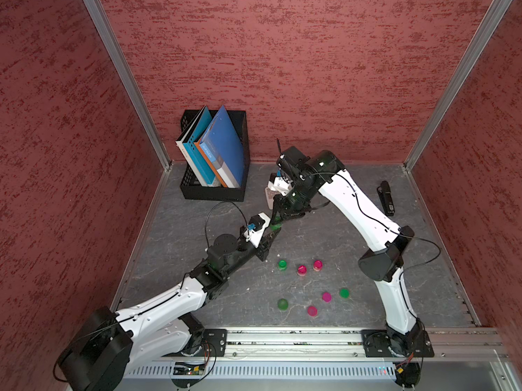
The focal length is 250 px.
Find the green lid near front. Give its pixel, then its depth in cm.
(283, 304), 82.6 cm
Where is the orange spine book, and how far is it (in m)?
(223, 184), 1.020 m
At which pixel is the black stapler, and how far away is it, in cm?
(384, 190), 110.1 cm
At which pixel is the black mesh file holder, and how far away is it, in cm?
(192, 188), 109.7 cm
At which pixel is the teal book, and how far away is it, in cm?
(191, 147), 88.8 cm
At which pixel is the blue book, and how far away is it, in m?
(221, 141), 0.924 m
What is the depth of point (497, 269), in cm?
77.5
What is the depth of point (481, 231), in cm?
82.5
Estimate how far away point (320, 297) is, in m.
0.84
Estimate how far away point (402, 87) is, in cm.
96.3
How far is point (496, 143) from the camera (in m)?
0.78
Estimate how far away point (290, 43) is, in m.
0.84
